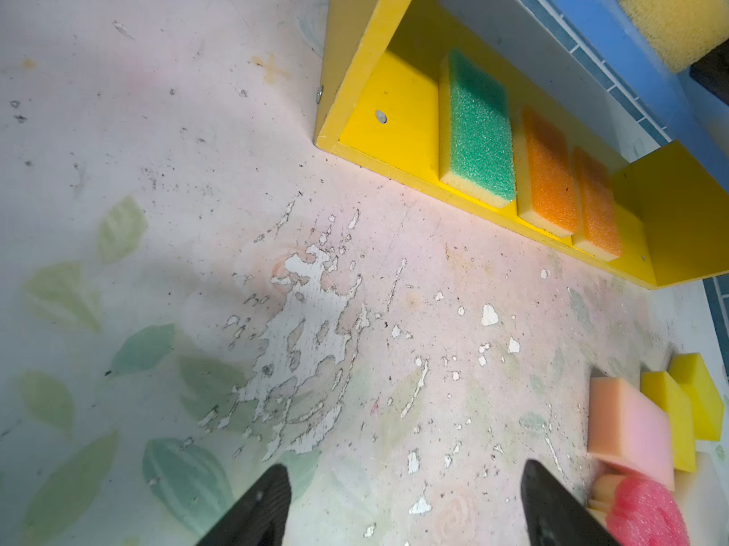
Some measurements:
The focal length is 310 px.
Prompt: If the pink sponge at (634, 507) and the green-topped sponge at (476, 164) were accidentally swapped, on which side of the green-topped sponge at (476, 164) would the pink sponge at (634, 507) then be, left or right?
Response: left

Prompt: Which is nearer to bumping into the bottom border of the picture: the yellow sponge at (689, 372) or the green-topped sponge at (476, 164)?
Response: the yellow sponge

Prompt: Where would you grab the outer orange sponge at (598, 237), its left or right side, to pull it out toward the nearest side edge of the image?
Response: right

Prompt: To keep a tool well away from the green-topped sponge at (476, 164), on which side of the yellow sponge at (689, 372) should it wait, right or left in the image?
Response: right

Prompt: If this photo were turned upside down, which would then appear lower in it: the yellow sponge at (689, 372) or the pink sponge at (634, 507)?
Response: the yellow sponge

